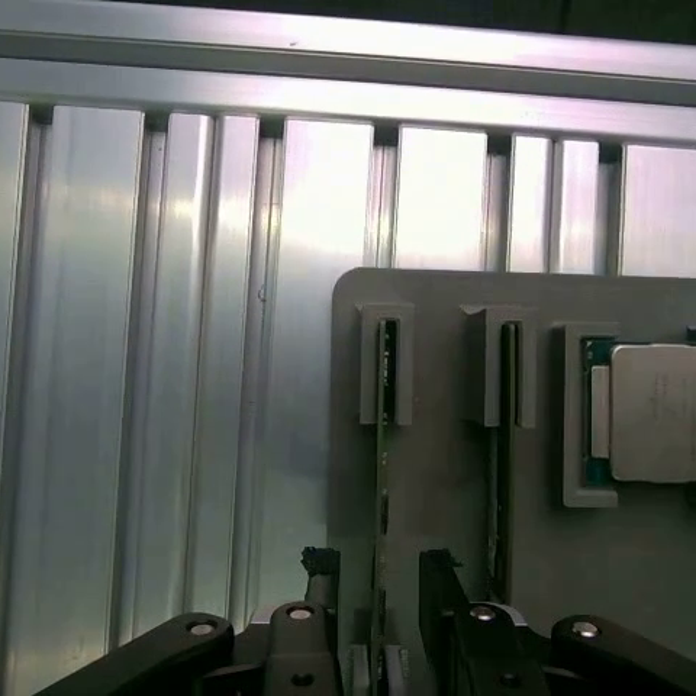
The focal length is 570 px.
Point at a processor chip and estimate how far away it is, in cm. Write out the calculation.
Location: (669, 415)
Edge pixels: (669, 344), (669, 483)
Span in the image = 483 − 344 = 139 px
Actual span ≈ 4.3 cm
Depth = focal length × actual span ÷ span in the image = 570 × 4.3 ÷ 139 = 17.6 cm
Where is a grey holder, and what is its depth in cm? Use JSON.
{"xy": [448, 470], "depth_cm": 18.6}
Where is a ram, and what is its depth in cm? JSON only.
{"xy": [383, 437], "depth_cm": 18.1}
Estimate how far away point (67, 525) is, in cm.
19.0
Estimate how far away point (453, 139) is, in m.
0.20
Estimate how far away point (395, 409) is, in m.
0.17
